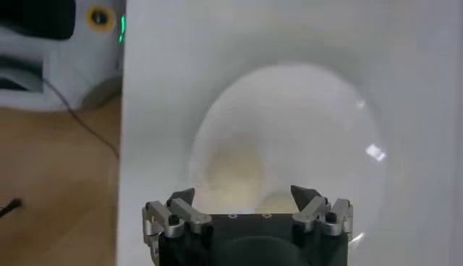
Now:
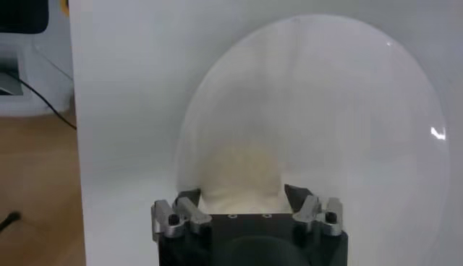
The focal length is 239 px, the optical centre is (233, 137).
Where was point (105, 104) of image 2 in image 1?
[143, 113]
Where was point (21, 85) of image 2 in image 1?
[43, 84]
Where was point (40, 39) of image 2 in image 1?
[65, 46]
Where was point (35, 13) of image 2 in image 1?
[64, 23]
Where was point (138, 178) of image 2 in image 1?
[161, 167]
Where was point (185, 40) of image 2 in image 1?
[202, 73]
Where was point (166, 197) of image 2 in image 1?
[179, 183]
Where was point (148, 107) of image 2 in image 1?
[173, 118]
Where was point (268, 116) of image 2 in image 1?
[256, 131]
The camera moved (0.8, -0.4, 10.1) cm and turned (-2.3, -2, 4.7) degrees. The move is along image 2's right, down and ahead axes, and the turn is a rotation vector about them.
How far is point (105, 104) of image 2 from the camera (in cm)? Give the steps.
Match in image 1: (143, 113)
Lens distortion: small
Without the rotation = (143, 113) rotated by (2.3, 2, -4.7) degrees = (150, 111)
Shift in x = 150 - 105 = 45 px
Pixels from centre = 150 - 233 = -83 px
Depth = (focal length * move right - pixels from centre * move ahead) / shift = (239 * 0.8 - (-83) * 10.1) / 45 = (191.2 - (-838.3)) / 45 = 1029.5 / 45 = 22.9 cm
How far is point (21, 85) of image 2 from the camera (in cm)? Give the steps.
Match in image 1: (43, 84)
Lens distortion: small
Without the rotation = (43, 84) rotated by (2.3, 2, -4.7) degrees = (51, 91)
Shift in x = 51 - 21 = 30 px
Pixels from centre = 51 - 233 = -182 px
Depth = (focal length * move right - pixels from centre * move ahead) / shift = (239 * 0.8 - (-182) * 10.1) / 30 = (191.2 - (-1838.2)) / 30 = 2029.4 / 30 = 67.6 cm
